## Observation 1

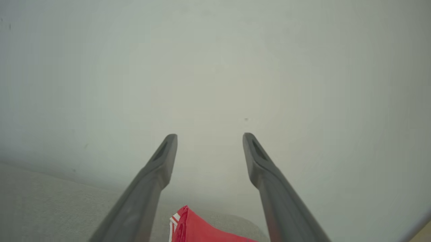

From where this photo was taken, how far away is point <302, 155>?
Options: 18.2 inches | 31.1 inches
18.2 inches
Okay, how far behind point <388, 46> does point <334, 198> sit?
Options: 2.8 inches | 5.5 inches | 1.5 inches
5.5 inches
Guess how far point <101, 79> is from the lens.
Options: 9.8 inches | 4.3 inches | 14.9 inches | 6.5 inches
14.9 inches
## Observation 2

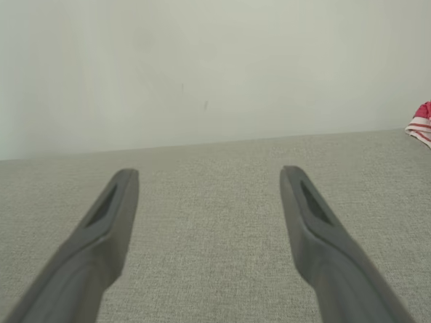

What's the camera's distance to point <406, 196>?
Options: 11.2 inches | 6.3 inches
11.2 inches
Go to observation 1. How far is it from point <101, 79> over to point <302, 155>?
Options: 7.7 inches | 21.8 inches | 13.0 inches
21.8 inches
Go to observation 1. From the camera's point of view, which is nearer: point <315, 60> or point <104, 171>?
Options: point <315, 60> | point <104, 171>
point <315, 60>
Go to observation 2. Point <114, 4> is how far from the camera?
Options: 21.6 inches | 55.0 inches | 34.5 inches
21.6 inches
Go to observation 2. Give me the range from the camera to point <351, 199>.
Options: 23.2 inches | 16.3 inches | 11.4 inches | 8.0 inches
11.4 inches
